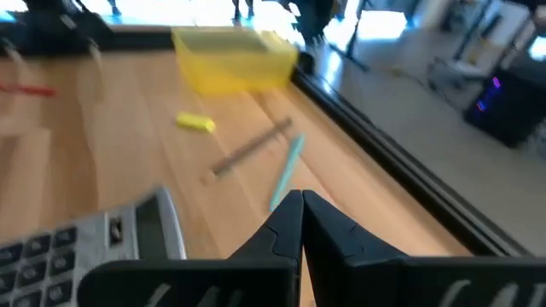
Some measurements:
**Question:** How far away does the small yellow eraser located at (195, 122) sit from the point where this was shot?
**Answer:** Looks like 36.6 centimeters.

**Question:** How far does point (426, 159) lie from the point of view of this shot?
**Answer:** Close to 190.2 centimeters.

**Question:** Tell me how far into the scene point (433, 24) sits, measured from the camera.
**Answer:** The camera is 442.5 centimeters from point (433, 24).

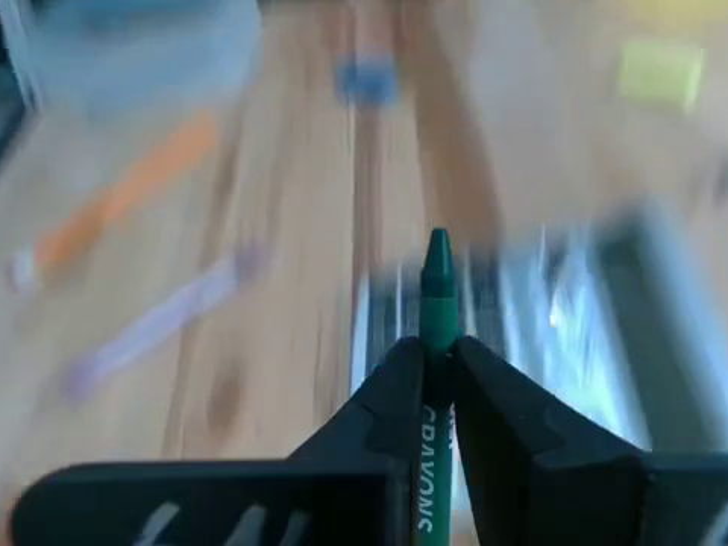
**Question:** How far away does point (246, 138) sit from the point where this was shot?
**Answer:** Looks like 37.8 centimeters.

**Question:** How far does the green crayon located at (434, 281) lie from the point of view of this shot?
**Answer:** Close to 9.7 centimeters.

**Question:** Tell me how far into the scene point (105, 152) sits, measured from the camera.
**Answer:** The camera is 41.1 centimeters from point (105, 152).

